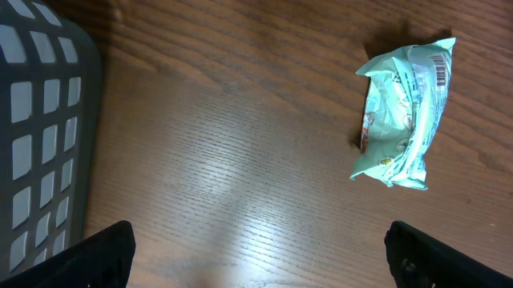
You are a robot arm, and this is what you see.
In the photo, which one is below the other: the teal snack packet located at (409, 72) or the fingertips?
the fingertips
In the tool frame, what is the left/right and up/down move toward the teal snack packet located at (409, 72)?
right by 10.7 centimetres, up by 3.8 centimetres
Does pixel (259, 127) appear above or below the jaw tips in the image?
above
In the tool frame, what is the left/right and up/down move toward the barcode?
right by 13.4 centimetres, up by 4.4 centimetres
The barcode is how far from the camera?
19.0 centimetres
